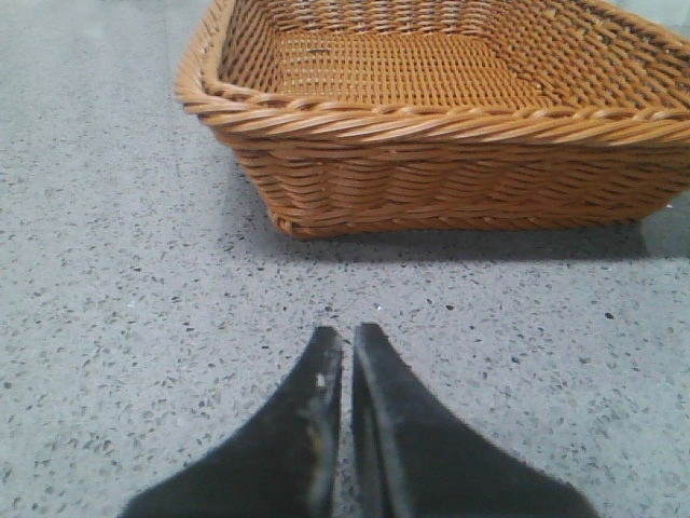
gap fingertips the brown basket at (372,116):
8.9 centimeters
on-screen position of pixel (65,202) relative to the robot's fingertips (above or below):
above
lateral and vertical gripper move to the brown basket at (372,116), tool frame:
1.0 centimeters right, 4.9 centimeters up
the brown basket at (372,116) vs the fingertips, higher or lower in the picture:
higher
